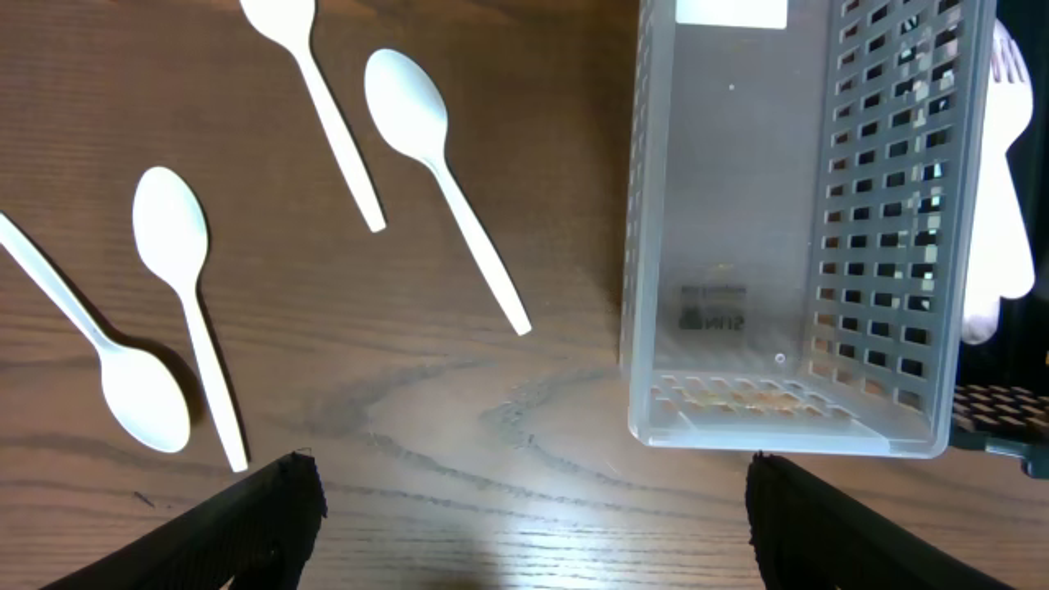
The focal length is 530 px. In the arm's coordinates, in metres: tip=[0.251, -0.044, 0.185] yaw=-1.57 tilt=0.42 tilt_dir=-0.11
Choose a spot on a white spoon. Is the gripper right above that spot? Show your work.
White spoon: pixel (405, 105)
Spot straight below the gripper: (510, 342)
Error right in the image ≈ -0.056 m
Error up in the image ≈ 0.126 m
Image right, in the arm's axes = (cos(yaw), sin(yaw)) = (cos(-1.57), sin(-1.57)) = (0.001, -1.000)
Image up, in the arm's axes = (-sin(yaw), cos(yaw)) = (1.000, 0.001)
Move = error right × image right + error up × image up = -0.056 × (0.001, -1.000) + 0.126 × (1.000, 0.001) = (0.126, 0.056) m
Target = tip + move = (0.251, -0.044) + (0.126, 0.056) = (0.377, 0.012) m
Distance to move = √(0.126² + 0.056²) = 0.138 m
Lined up (within 0.02 m)? 0.138 ≥ 0.02, so no
